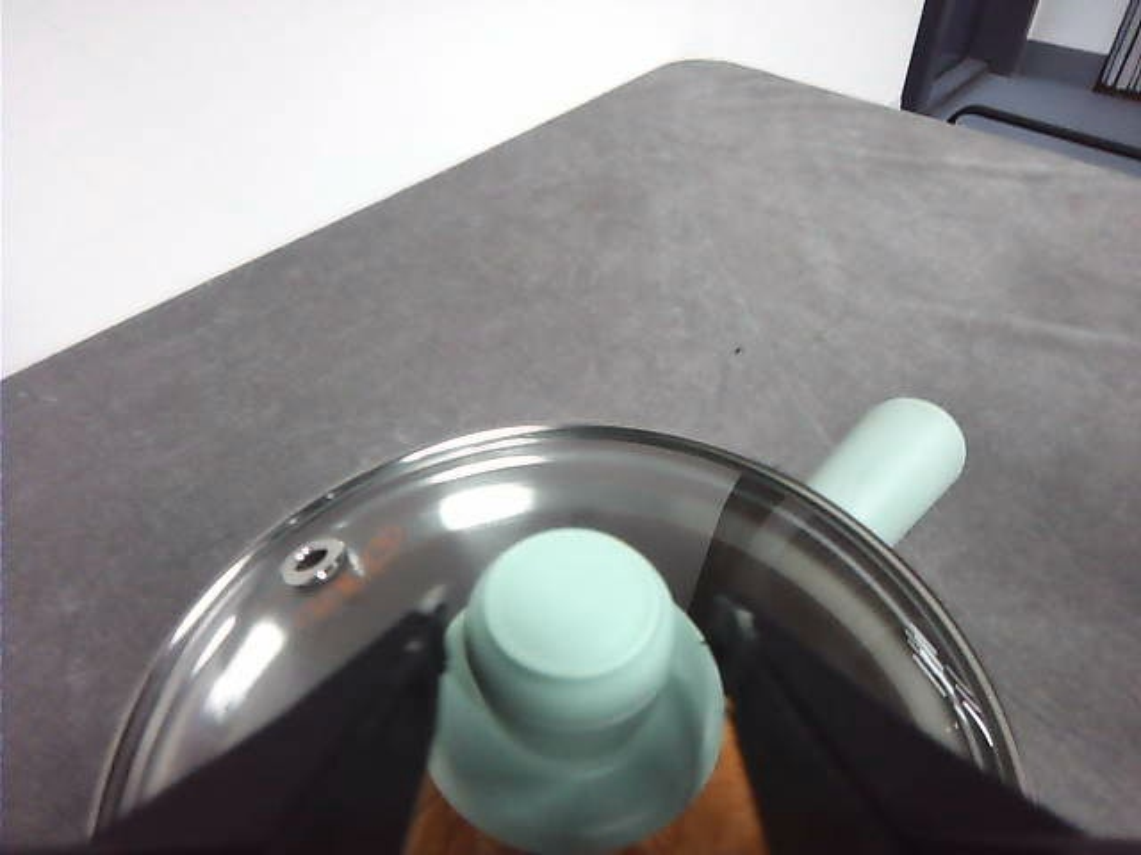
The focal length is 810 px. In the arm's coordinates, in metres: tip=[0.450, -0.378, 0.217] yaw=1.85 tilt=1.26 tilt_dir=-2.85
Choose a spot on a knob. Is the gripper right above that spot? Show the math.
Knob: at (574, 684)
Where the gripper would land: (590, 622)
Error right in the picture: about -0.002 m
Error up in the picture: about -0.014 m
Picture right, in the arm's axes = (cos(yaw), sin(yaw)) = (cos(1.85), sin(1.85)) = (-0.276, 0.961)
Picture up, in the arm's axes = (-sin(yaw), cos(yaw)) = (-0.961, -0.276)
Move = error right * picture right + error up * picture up = -0.002 * (-0.276, 0.961) + (-0.014) * (-0.961, -0.276) = (0.014, 0.002) m
Goal = tip + move = (0.450, -0.378) + (0.014, 0.002) = (0.464, -0.376) m
Length of the move = sqrt(0.014^2 + 0.002^2) = 0.014 m
Lined up (within 0.02 m)? 0.014 < 0.02, so yes
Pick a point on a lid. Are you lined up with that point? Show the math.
Lid: at (357, 588)
Where the gripper would land: (590, 622)
Error right in the picture: about -0.051 m
Error up in the picture: about 0.039 m
Picture right, in the arm's axes = (cos(yaw), sin(yaw)) = (cos(1.85), sin(1.85)) = (-0.276, 0.961)
Picture up, in the arm's axes = (-sin(yaw), cos(yaw)) = (-0.961, -0.276)
Move = error right * picture right + error up * picture up = -0.051 * (-0.276, 0.961) + 0.039 * (-0.961, -0.276) = (-0.023, -0.060) m
Goal = tip + move = (0.450, -0.378) + (-0.023, -0.060) = (0.427, -0.438) m
Length of the move = sqrt((-0.023)^2 + (-0.060)^2) = 0.064 m
Lined up (within 0.02 m)? 0.064 >= 0.02, so no
